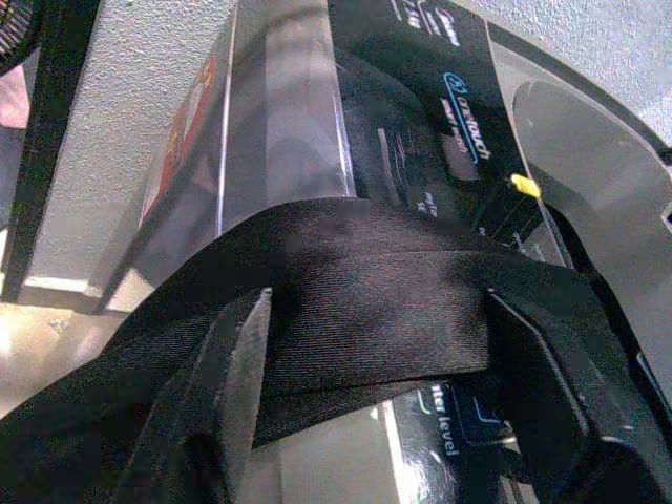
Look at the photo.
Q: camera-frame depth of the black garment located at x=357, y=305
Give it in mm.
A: 97 millimetres
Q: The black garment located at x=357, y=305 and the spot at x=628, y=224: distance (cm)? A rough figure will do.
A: 37 centimetres
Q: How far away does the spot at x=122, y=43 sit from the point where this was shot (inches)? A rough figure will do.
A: 15 inches
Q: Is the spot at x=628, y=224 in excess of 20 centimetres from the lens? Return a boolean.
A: true
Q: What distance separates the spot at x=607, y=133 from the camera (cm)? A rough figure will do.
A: 31 centimetres
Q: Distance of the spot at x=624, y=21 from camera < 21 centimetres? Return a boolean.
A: false
